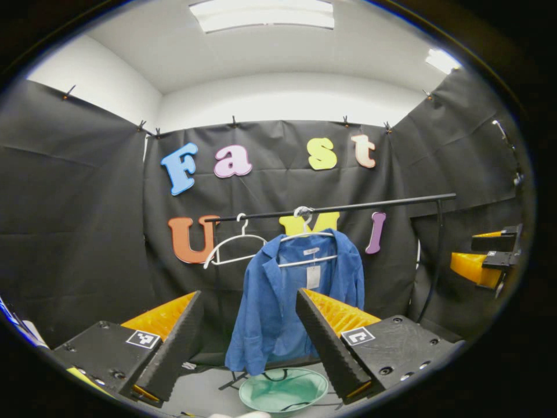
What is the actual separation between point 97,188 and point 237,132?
884 mm

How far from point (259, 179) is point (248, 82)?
4.660ft

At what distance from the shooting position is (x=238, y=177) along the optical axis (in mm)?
1018

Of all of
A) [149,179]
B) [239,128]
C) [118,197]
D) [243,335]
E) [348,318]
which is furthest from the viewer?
[239,128]

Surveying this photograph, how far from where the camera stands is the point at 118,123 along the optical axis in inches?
25.96

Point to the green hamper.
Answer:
(284,392)

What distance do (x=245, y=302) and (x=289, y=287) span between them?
0.145 metres

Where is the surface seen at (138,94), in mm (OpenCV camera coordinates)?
(-1338, -1364, 1119)

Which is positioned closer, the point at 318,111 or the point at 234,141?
the point at 234,141

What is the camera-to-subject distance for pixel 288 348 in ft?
1.607

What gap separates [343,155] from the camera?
41.62 inches

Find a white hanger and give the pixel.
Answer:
(307, 233)

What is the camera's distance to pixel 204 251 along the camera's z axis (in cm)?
91.6

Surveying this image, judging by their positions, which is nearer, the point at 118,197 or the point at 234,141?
the point at 118,197

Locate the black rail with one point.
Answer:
(344,208)

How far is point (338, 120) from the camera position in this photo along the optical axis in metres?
1.097

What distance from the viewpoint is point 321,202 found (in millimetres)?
1019

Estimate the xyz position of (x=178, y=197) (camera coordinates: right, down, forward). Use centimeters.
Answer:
(-56.1, -7.7, 94.1)

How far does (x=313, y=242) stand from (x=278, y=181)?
1.850 feet

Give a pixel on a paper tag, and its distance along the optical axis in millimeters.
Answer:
[313, 277], 544 millimeters

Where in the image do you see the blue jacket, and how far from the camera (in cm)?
(289, 301), 52.0 cm

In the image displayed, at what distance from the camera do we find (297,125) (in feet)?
3.513
